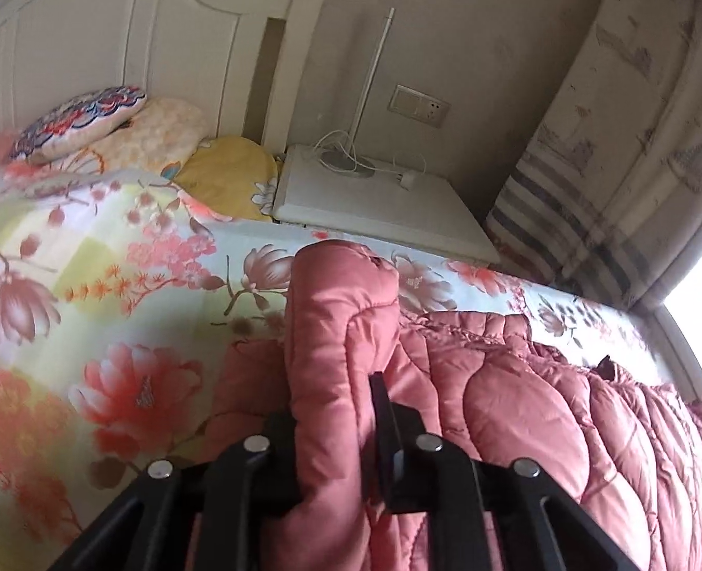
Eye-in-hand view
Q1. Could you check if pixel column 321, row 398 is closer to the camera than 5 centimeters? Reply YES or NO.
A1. NO

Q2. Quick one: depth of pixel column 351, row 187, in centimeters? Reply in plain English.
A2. Along the camera's viewing axis, pixel column 351, row 187 is 77.8 centimeters out.

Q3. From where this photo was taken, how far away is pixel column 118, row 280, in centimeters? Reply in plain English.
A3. The z-distance from the camera to pixel column 118, row 280 is 19.4 centimeters.

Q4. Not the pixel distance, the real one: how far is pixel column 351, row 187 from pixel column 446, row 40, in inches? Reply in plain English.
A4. The distance from pixel column 351, row 187 to pixel column 446, row 40 is 22.5 inches.

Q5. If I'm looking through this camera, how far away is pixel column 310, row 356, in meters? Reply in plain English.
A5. The camera sees pixel column 310, row 356 at a depth of 0.102 meters.

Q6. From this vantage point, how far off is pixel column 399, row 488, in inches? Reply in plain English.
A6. Measured from the camera, pixel column 399, row 488 is 2.7 inches away.

